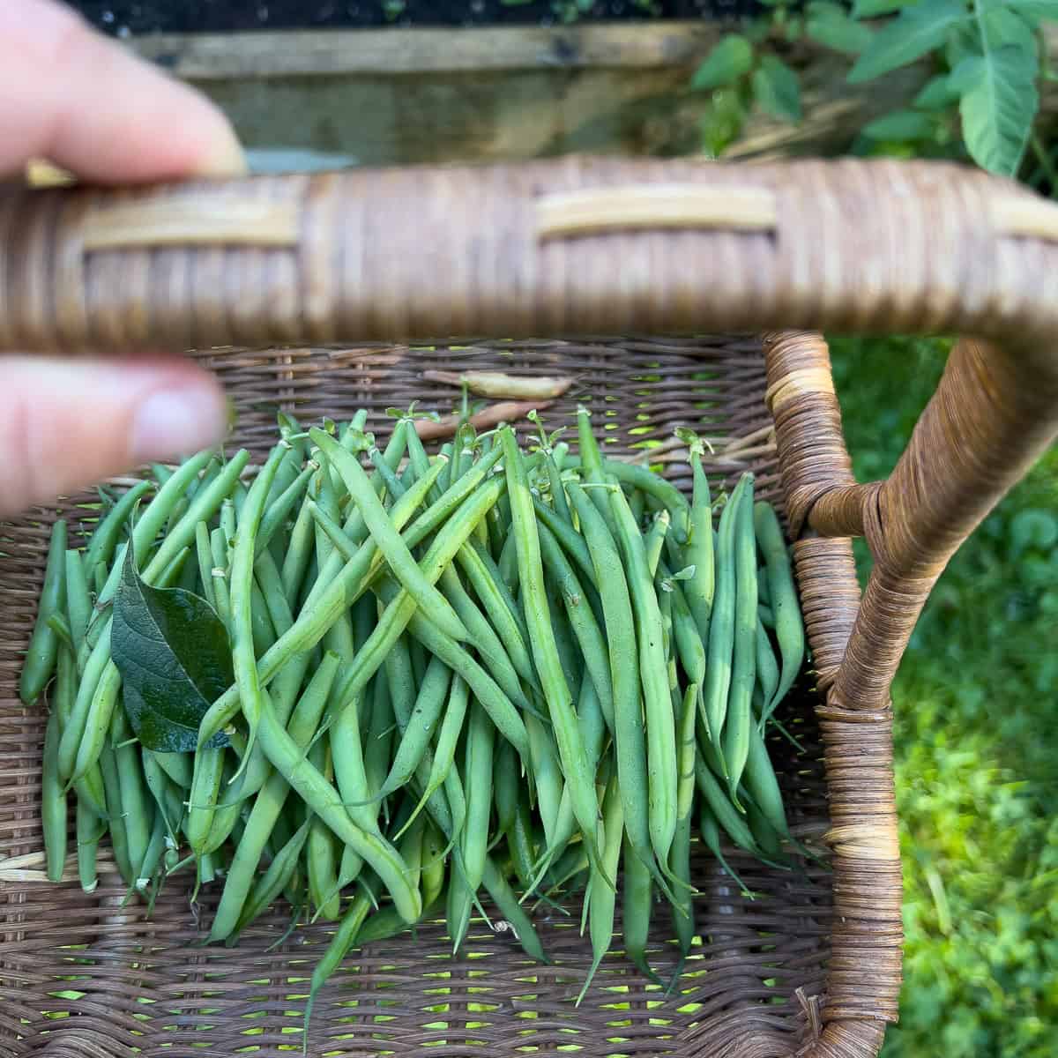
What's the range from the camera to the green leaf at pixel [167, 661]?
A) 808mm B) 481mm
B
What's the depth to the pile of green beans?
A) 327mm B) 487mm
B
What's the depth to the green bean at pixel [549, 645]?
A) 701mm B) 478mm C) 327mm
B
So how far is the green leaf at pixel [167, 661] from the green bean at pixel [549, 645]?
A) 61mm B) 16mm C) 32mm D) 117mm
D
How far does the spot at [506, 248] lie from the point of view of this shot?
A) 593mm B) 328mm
B
